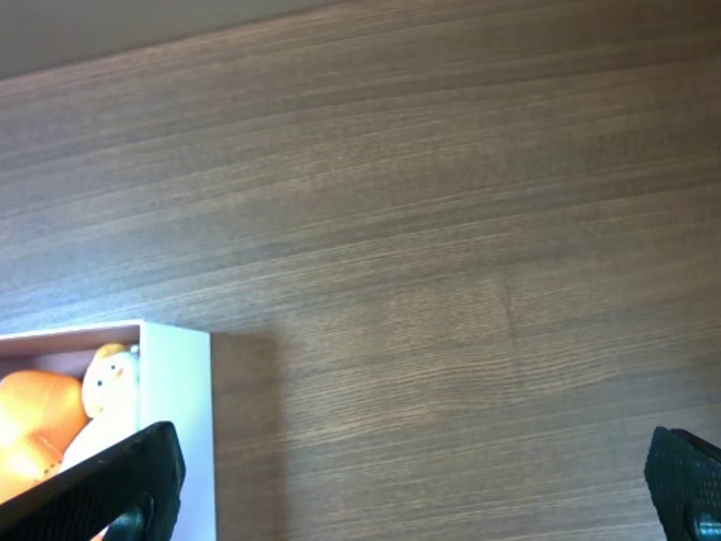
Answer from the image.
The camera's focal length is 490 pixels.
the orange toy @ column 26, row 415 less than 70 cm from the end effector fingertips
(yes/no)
Yes.
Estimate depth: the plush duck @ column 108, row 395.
Roughly 33.8 cm.
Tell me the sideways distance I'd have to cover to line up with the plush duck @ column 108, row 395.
For the plush duck @ column 108, row 395: 22.4 cm left.
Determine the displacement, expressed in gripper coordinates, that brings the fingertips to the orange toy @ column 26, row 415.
Move 27.1 cm left, 15.3 cm down and 18.0 cm forward.
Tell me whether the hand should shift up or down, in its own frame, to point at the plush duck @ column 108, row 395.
In the gripper's own frame, pointing straight at the plush duck @ column 108, row 395 requires the gripper to move down.
